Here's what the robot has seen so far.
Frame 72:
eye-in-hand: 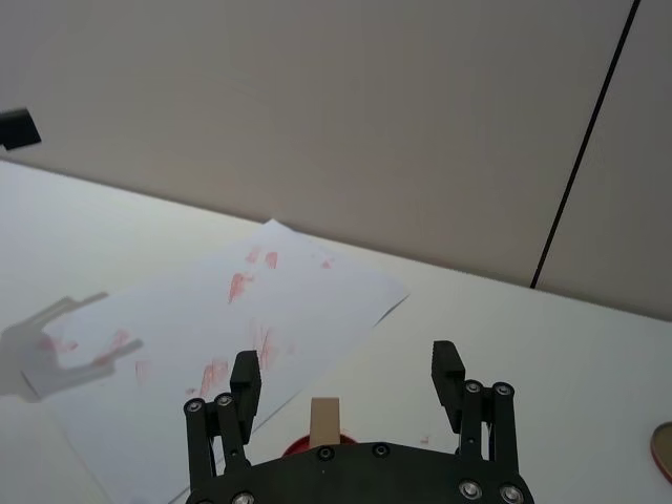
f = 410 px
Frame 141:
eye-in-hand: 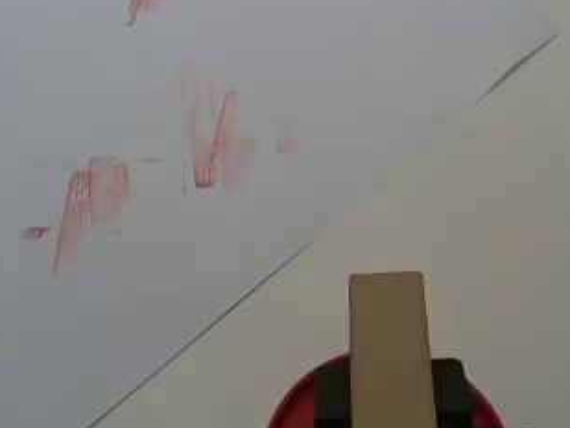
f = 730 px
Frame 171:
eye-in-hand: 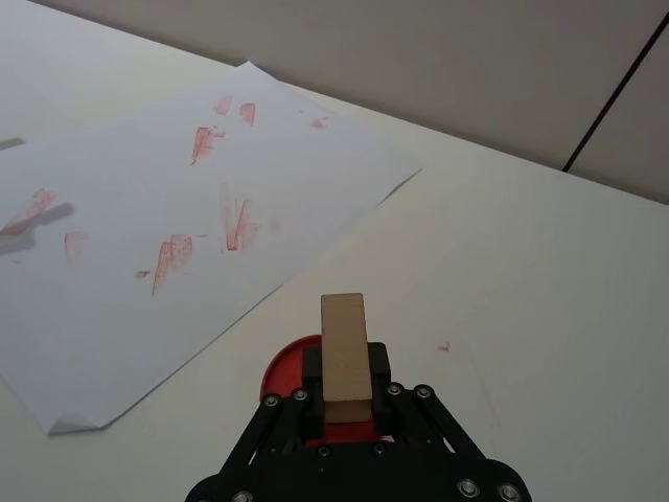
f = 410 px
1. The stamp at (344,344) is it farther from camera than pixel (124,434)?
No
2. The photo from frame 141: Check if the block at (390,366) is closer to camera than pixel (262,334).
Yes
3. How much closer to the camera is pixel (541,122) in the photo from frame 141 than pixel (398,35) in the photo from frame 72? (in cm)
12.0
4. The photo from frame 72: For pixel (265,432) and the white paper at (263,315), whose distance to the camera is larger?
white paper at (263,315)
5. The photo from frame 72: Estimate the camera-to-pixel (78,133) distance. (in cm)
57.9
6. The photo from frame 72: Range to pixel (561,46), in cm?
35.8
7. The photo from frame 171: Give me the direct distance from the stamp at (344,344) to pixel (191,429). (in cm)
8.9
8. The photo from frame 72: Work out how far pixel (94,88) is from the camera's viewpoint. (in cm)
53.6
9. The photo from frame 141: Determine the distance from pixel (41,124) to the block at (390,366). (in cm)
16.2
